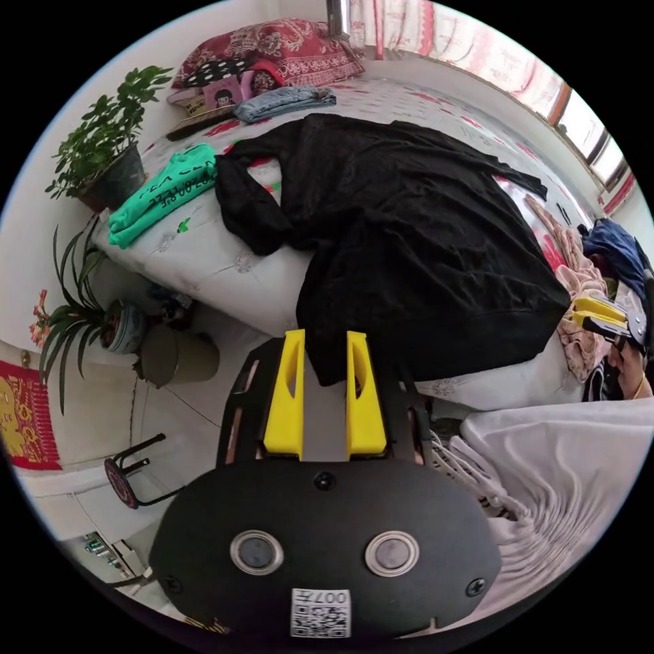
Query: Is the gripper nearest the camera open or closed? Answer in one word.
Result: Open
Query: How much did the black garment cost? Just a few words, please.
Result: Can't tell from a photo.
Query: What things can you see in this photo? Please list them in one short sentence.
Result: There is a bed with a black garment, folded clothes and pillows on it, along with potted plants, a stool, curtains and grippers with yellow fingers.
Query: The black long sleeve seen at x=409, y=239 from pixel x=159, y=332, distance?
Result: 101.8 centimetres.
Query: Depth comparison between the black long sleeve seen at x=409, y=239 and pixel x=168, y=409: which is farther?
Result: Pixel x=168, y=409.
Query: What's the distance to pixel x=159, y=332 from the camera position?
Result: 68.1 centimetres.
